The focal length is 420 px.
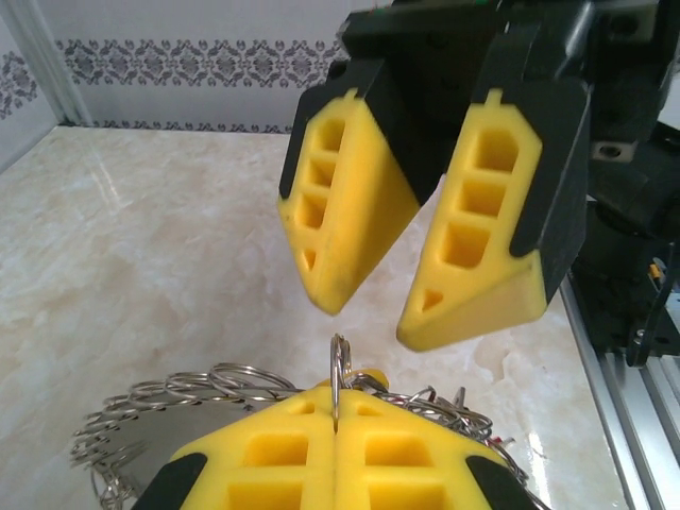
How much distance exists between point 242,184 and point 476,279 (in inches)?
18.80

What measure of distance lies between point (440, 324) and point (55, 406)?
353 millimetres

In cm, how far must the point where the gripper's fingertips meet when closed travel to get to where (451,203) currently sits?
5.5

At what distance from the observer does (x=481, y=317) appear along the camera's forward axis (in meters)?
0.10

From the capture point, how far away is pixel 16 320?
39.4 cm

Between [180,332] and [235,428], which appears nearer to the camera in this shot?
[235,428]

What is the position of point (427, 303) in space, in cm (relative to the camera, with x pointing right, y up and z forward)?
(2.3, -1.1, 10.3)

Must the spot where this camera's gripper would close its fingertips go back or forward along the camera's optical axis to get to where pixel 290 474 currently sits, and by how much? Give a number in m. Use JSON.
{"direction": "back", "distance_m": 0.034}

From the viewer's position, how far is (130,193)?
531 millimetres

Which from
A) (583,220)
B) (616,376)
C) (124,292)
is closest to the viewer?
(583,220)

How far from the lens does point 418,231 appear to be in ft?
1.51

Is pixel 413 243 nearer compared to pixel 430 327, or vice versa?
pixel 430 327

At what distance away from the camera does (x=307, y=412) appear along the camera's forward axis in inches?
3.21

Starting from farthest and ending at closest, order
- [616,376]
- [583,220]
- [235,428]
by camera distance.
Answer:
[616,376], [583,220], [235,428]

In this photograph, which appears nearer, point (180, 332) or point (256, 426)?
point (256, 426)

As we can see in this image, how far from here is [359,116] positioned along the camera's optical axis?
121mm

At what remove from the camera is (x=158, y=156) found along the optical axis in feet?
1.94

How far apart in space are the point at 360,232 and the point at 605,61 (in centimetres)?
7.9

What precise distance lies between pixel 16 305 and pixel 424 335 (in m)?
0.45

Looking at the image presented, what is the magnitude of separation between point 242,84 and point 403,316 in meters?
0.65

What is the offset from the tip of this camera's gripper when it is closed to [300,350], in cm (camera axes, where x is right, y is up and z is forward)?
(-2.9, -4.4, 26.6)

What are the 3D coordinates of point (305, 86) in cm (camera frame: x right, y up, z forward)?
(-4.3, 26.8, 65.0)

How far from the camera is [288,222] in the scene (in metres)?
0.13

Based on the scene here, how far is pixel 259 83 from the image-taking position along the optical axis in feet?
2.15

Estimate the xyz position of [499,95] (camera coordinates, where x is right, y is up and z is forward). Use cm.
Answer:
(3.9, 3.8, 9.7)

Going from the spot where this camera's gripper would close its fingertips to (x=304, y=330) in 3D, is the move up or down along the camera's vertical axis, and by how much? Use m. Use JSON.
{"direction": "down", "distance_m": 0.030}

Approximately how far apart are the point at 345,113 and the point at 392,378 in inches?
10.23
